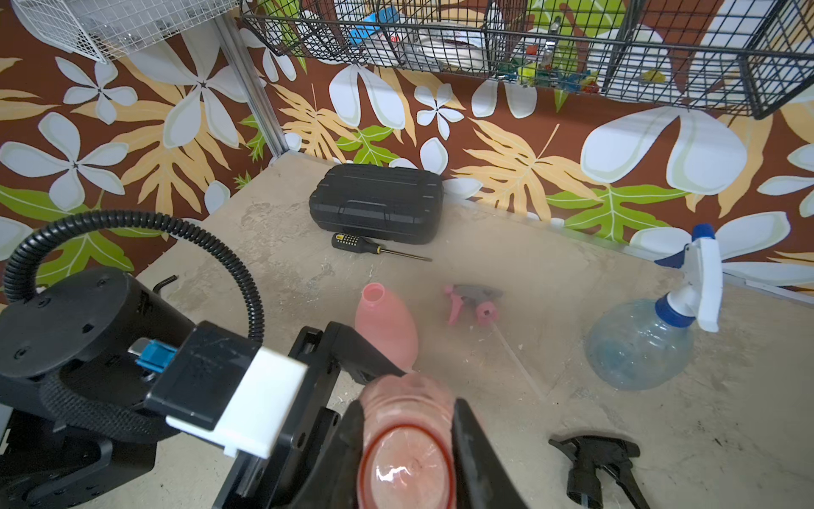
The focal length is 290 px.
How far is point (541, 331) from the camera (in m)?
0.421
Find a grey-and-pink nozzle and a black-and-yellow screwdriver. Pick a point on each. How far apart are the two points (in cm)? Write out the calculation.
Grey-and-pink nozzle: at (480, 293), depth: about 44.8 cm
Black-and-yellow screwdriver: at (352, 241), depth: about 52.8 cm
Offset in the image plane: about 23.0 cm
Depth offset = 52.8 - 44.8 = 8.0 cm
Distance = sqrt(offset in the image plane^2 + depth offset^2) = sqrt(23.0^2 + 8.0^2) = 24.4 cm
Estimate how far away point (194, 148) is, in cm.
64.3
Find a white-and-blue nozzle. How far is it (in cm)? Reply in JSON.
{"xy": [700, 273], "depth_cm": 25.5}
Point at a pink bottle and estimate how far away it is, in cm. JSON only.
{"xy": [388, 326], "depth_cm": 33.5}
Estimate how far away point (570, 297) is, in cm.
44.8
